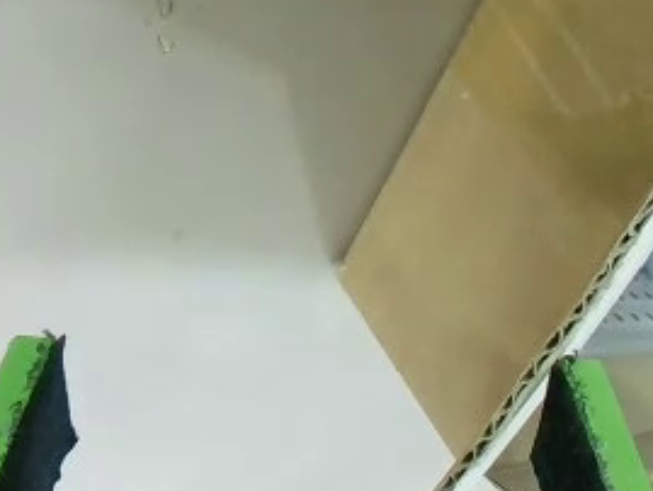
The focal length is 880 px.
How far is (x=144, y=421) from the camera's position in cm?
35.7

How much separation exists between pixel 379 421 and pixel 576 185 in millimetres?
233

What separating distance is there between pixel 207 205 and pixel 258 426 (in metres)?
0.14

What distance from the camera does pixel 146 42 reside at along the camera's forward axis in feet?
0.79

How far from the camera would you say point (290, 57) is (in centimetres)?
26.7

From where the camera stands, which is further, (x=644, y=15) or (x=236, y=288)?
(x=236, y=288)

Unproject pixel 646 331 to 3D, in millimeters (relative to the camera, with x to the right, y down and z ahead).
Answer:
(142, 40, 374)

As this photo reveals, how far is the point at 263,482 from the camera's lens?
1.423 ft

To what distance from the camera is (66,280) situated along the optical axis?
28.7 centimetres

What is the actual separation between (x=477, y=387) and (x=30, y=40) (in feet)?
0.55

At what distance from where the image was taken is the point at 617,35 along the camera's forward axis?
231 mm

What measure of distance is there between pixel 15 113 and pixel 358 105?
11.4cm

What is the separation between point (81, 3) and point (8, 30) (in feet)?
0.07

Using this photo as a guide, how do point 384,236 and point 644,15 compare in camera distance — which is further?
point 384,236

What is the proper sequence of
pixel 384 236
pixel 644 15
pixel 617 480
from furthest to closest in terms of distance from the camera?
1. pixel 384 236
2. pixel 644 15
3. pixel 617 480

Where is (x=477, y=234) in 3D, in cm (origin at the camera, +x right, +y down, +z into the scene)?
(4.8, -0.3, 27.7)

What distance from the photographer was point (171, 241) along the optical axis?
0.974 ft

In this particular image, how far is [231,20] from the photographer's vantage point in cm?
24.9

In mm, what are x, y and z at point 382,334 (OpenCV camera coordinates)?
(20, 32, 317)

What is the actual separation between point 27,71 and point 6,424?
139mm

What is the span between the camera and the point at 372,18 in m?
0.27

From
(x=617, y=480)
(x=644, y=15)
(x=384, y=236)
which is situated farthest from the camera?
(x=384, y=236)

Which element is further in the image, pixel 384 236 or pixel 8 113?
pixel 384 236
